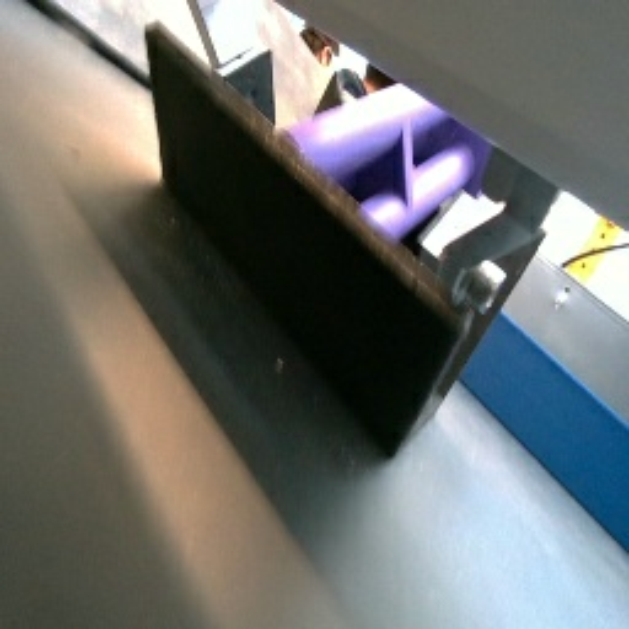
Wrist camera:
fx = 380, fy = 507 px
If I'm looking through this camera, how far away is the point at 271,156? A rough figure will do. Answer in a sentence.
I'd say 0.10 m.
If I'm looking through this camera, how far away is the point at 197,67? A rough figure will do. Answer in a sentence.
I'd say 0.11 m.
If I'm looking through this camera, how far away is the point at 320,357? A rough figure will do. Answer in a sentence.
I'd say 0.11 m.
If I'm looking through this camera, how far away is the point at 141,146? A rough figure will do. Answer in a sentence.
I'd say 0.17 m.
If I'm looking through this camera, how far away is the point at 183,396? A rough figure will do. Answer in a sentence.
I'd say 0.07 m.
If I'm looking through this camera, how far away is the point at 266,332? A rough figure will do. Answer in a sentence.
I'd say 0.11 m.
